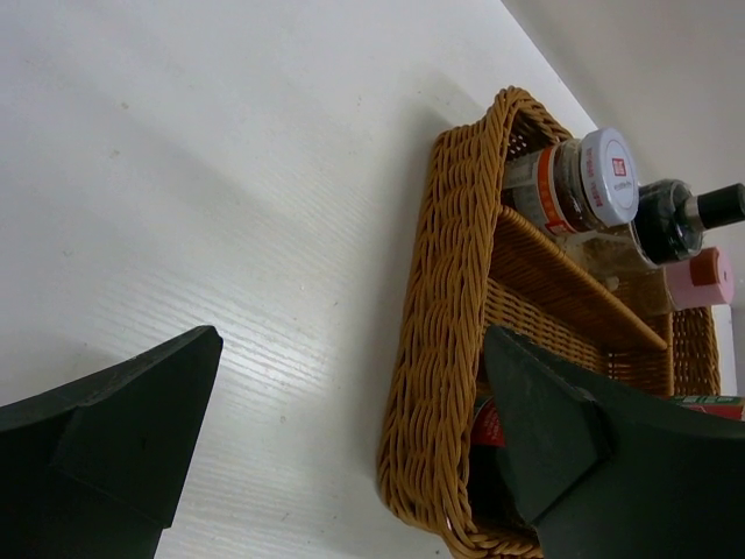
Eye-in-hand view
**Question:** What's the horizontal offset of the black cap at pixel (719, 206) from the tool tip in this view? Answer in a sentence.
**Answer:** The off-center distance of the black cap at pixel (719, 206) from the gripper centerline is 235 millimetres to the right.

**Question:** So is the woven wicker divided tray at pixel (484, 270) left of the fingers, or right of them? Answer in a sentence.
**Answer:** To center on the woven wicker divided tray, the arm must translate right.

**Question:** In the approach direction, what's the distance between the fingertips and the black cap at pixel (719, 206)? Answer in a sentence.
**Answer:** Projected onto the approach axis, the distance from the fingertips to the black cap at pixel (719, 206) comes to 142 millimetres.

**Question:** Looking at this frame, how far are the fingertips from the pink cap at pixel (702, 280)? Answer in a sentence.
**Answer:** The pink cap at pixel (702, 280) sits 328 millimetres from the gripper's fingertips.

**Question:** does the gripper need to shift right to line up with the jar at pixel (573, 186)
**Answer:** yes

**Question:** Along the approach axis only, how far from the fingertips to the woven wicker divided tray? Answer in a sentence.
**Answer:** Looking down the gripper's axis, the fingertips are behind the woven wicker divided tray by 78 millimetres.

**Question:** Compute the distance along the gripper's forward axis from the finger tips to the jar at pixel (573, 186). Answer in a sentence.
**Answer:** The jar at pixel (573, 186) lies ahead of the gripper tips, along the gripper axis, by 140 millimetres.

